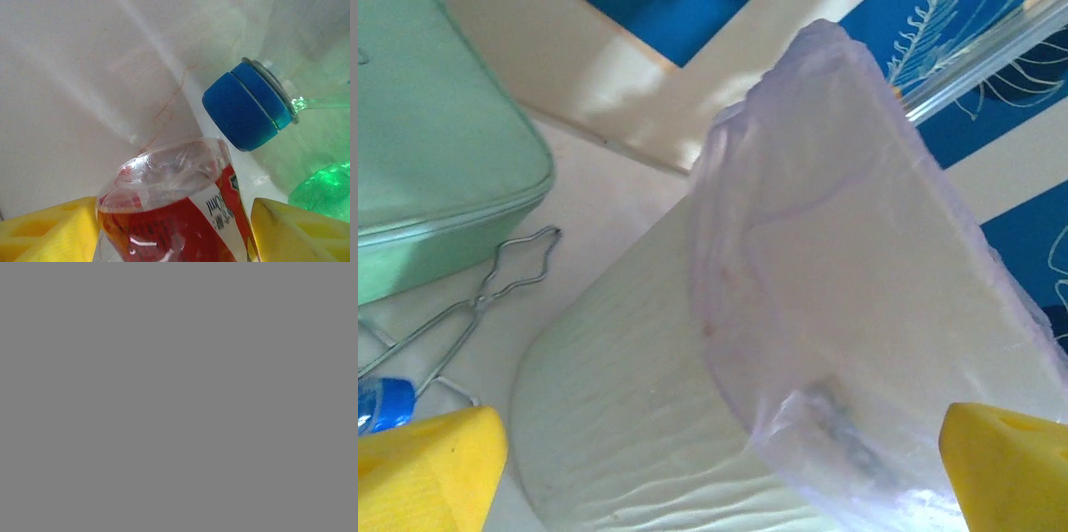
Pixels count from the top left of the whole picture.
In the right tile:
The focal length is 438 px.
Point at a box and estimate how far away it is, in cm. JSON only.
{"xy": [424, 166], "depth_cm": 24.7}
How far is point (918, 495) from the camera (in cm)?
14.9
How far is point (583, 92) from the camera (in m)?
0.527
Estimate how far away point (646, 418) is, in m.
0.209
